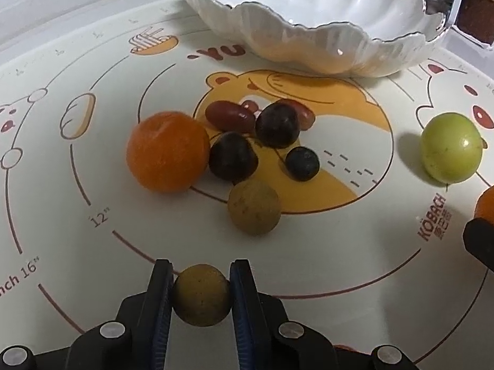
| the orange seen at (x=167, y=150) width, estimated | 4.3 centimetres |
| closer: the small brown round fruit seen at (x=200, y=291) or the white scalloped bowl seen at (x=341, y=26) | the small brown round fruit |
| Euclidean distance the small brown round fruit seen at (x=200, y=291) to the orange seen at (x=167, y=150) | 7.7 centimetres |
